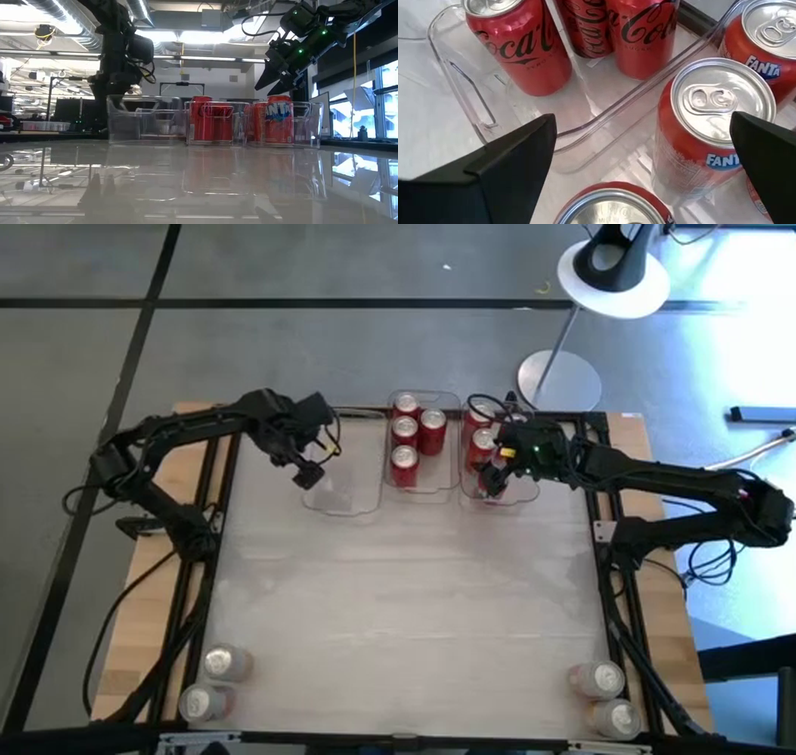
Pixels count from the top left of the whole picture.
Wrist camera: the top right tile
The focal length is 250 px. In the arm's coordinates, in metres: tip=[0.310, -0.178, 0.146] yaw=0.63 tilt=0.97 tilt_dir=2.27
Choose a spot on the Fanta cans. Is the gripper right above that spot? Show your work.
Fanta cans: pixel (710, 131)
Spot straight below the gripper: (649, 195)
Offset right in the picture ≈ 0.034 m
Offset up in the picture ≈ 0.007 m
Picture right, in the arm's axes = (cos(yaw), sin(yaw)) = (cos(0.63), sin(0.63)) = (0.808, 0.589)
Picture up, in the arm's axes = (-sin(yaw), cos(yaw)) = (-0.589, 0.808)
Move = offset right · picture right + offset up · picture up = 0.034 · (0.808, 0.589) + 0.007 · (-0.589, 0.808) = (0.023, 0.026) m
Target = tip + move = (0.310, -0.178) + (0.023, 0.026) = (0.333, -0.152) m
Distance to move = √(0.023² + 0.026²) = 0.035 m
Lined up (within 0.02 m)? 0.035 ≥ 0.02, so no
